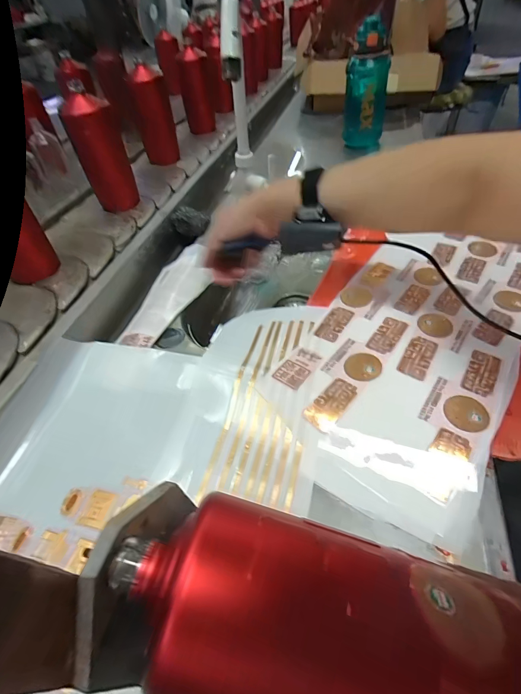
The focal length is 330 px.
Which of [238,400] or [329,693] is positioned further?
[238,400]

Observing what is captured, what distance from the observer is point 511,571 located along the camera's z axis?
232mm

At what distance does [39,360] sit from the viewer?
0.39 metres

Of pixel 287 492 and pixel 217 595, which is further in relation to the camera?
pixel 287 492

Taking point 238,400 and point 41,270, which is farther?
point 41,270

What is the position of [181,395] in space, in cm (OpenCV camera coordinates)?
(-9.0, 5.5, 37.7)

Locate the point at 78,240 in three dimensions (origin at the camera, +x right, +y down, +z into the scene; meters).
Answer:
(-0.324, -0.189, 0.589)

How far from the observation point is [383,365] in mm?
356

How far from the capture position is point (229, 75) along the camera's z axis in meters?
0.40

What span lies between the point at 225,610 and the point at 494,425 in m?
0.28

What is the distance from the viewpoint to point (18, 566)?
12.4cm

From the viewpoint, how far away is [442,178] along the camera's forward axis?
29.4 centimetres

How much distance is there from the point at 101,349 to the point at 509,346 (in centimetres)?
47.8

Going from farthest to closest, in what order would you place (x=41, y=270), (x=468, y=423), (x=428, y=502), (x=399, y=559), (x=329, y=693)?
(x=41, y=270)
(x=468, y=423)
(x=428, y=502)
(x=399, y=559)
(x=329, y=693)

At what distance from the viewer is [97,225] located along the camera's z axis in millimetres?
616

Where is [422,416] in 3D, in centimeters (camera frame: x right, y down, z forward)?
(15.3, 6.6, 31.5)

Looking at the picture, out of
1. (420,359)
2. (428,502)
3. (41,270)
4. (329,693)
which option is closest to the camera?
(329,693)

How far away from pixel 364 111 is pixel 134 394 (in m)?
0.81

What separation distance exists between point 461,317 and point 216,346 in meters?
0.30

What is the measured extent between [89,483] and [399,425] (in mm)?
301

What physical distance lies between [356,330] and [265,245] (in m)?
0.17

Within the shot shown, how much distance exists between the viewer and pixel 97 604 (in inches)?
6.08

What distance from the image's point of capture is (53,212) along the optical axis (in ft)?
2.11
